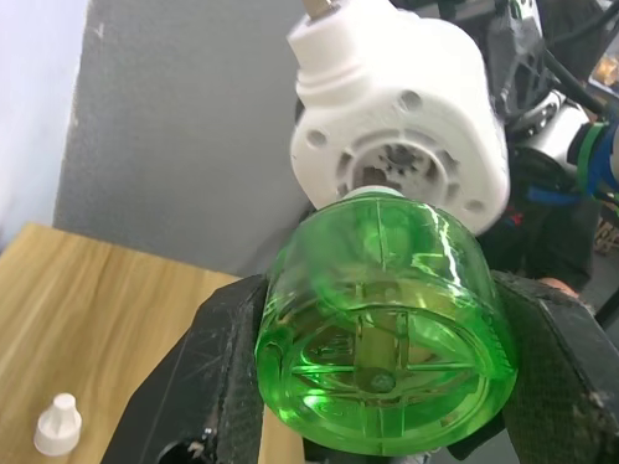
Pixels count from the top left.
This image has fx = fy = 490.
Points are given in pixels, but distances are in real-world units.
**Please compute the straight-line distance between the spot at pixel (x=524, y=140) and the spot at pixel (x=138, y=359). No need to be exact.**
~33 cm

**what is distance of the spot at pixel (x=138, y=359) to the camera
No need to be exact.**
~39 cm

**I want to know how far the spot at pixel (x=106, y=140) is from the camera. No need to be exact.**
~68 cm

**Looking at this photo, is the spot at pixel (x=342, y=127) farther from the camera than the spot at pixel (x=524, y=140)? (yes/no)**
No

